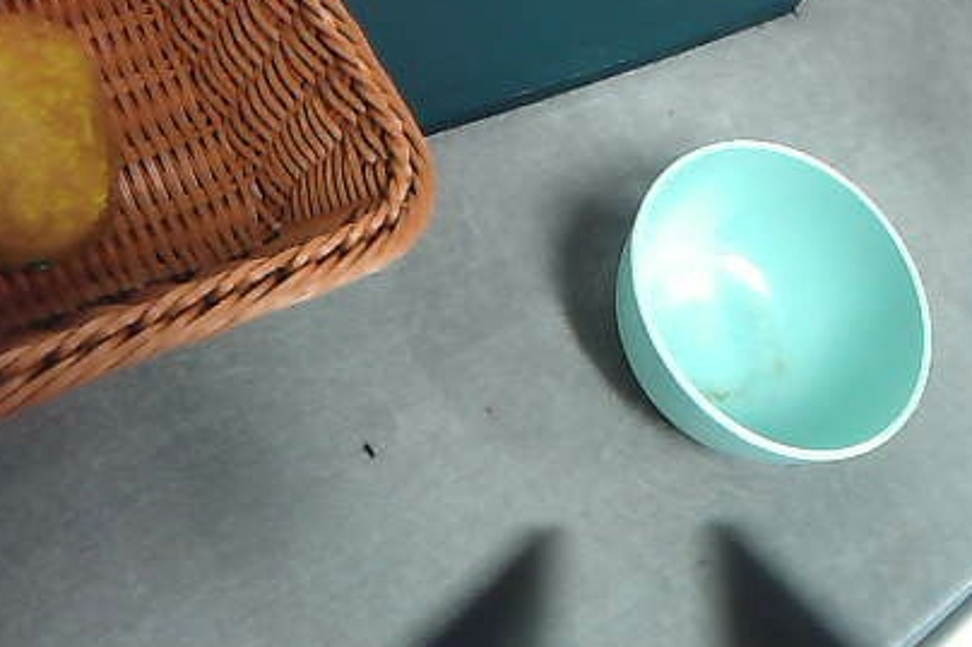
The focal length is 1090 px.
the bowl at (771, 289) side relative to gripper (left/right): Right
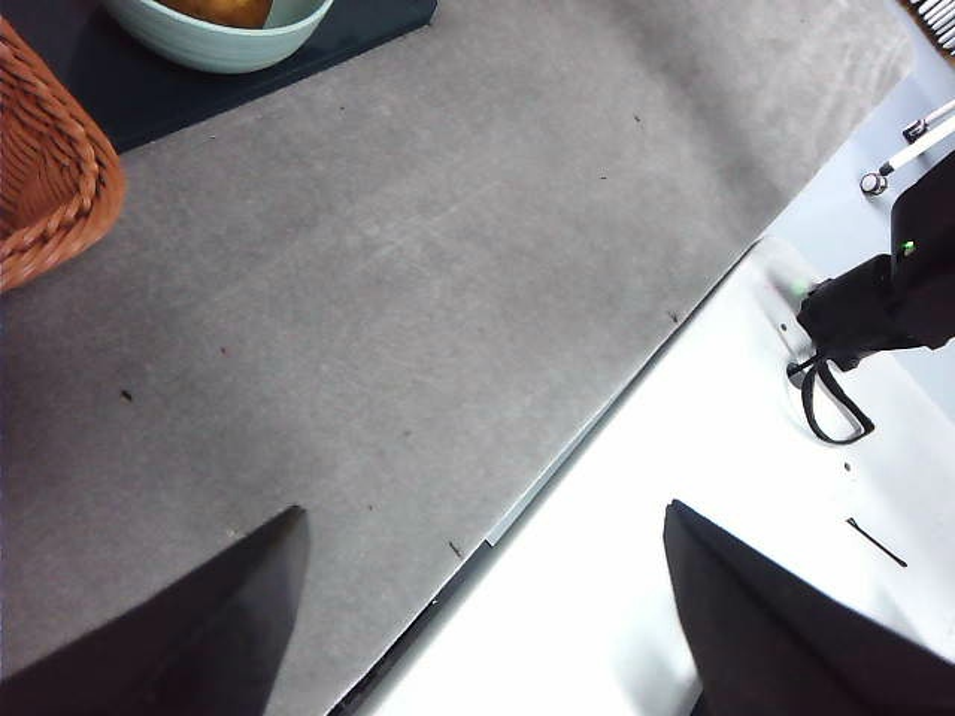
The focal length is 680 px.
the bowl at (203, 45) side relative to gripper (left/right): Left
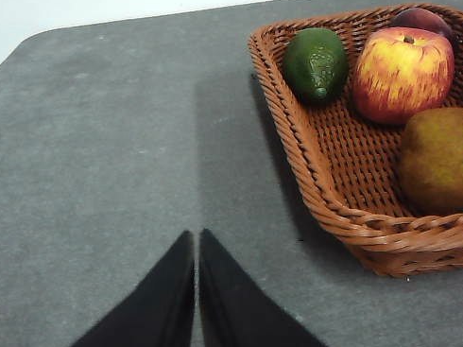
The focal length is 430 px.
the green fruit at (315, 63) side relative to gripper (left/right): Right
